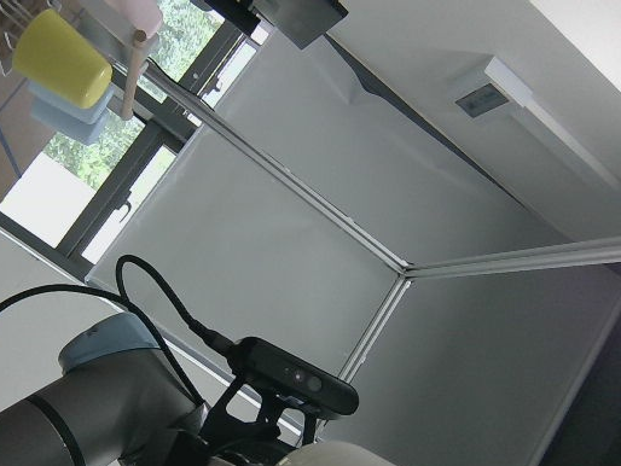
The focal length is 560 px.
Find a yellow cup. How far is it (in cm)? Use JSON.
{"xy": [53, 54], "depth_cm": 57.3}
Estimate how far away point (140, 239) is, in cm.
256.4
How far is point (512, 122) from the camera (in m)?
2.65
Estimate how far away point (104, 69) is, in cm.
59.3
